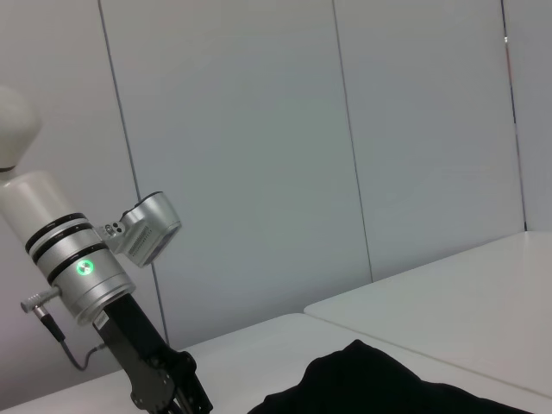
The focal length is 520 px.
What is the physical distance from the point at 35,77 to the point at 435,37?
711 mm

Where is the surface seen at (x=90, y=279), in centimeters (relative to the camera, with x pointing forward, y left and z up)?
(46.0, 16.6, -6.2)

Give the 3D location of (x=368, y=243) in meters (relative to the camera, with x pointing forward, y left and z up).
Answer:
(0.983, -0.165, -0.067)

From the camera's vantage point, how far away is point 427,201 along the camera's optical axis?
1034 millimetres

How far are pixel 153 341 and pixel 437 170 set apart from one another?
28.97 inches

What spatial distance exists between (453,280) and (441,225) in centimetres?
19.3

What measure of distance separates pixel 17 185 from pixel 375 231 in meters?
0.667

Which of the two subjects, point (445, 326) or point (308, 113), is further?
point (308, 113)

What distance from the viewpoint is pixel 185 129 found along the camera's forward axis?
81.9 cm

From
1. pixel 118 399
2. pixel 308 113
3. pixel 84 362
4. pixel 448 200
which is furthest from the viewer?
pixel 448 200

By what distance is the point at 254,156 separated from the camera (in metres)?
0.872

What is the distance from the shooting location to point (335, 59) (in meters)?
0.924

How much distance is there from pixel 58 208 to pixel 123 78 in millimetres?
359

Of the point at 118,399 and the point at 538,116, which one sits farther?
the point at 538,116

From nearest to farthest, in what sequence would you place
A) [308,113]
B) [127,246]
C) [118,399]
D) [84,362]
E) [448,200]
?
[127,246], [118,399], [84,362], [308,113], [448,200]

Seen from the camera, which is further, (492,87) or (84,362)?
(492,87)

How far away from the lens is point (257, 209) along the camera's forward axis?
881 mm

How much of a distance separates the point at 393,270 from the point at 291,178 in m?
0.285

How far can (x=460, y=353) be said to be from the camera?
1.977ft

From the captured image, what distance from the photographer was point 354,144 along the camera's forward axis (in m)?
0.953

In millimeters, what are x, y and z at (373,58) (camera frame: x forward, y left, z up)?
(957, -169, 274)

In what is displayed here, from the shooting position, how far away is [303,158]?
91.1 centimetres

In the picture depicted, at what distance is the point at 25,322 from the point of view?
0.733 m
